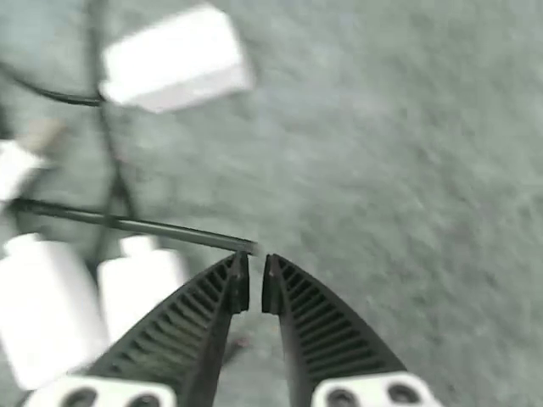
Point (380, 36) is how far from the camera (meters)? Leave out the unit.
0.179

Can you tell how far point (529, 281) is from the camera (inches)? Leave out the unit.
6.8

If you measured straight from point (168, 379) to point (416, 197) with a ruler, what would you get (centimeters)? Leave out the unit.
13.5

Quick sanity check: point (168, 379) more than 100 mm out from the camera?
No

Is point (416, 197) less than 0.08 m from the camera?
No

